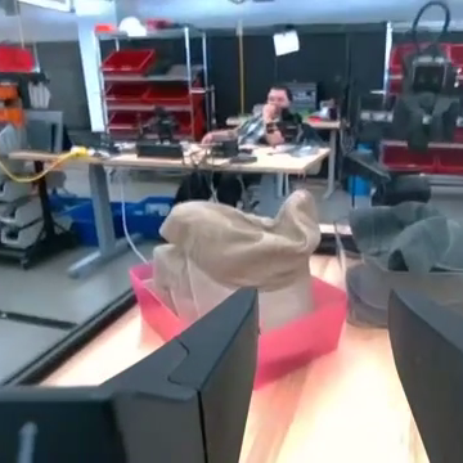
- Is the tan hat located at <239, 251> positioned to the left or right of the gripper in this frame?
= left
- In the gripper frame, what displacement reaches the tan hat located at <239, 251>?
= 0.064 m left, 0.117 m down and 0.327 m forward
